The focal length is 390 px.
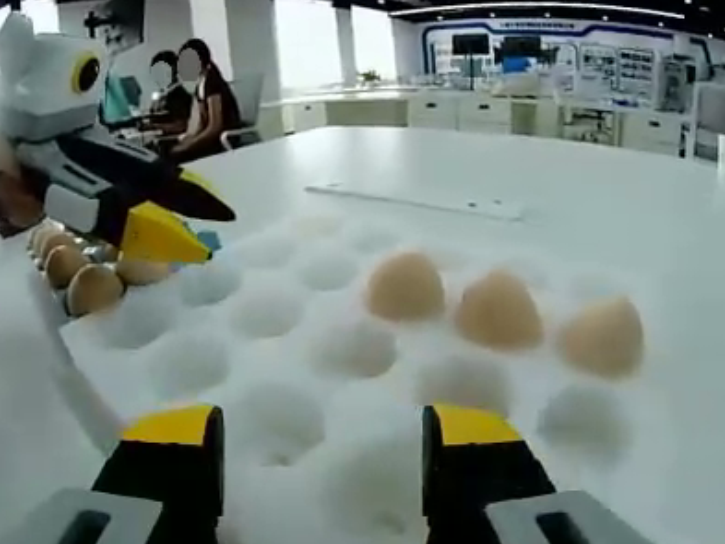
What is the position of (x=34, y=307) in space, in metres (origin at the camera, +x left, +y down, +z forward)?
(0.287, 0.042, 0.254)

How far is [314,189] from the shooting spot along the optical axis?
1.698ft

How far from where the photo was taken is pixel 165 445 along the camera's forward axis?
7.9 cm

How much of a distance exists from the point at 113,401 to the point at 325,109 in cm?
326.2

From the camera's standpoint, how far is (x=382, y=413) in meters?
0.137

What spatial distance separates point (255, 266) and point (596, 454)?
21.6 centimetres

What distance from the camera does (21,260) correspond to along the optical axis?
0.346 meters

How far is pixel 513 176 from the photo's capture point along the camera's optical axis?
526 mm

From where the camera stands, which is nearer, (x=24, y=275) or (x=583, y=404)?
(x=583, y=404)

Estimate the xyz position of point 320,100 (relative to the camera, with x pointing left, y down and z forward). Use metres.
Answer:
(0.345, -1.460, 3.078)

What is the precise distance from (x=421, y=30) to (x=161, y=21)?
13.538 ft

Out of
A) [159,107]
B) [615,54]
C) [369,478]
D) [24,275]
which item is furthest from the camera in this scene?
[615,54]

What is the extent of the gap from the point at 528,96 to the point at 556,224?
2.473m

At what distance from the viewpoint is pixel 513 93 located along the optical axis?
2.314 meters

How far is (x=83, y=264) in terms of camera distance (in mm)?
230

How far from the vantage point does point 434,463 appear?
8.2cm

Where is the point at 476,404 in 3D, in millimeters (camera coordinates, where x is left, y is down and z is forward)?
(-44, 51, 138)

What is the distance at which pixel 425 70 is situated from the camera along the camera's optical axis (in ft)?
18.762

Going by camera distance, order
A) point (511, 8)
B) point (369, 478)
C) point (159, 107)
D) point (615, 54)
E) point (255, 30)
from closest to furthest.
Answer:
1. point (369, 478)
2. point (159, 107)
3. point (255, 30)
4. point (615, 54)
5. point (511, 8)

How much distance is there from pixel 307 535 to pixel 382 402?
2.36 inches

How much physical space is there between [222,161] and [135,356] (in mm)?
705

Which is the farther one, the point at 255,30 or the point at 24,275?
the point at 255,30

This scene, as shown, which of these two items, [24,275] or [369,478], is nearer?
[369,478]
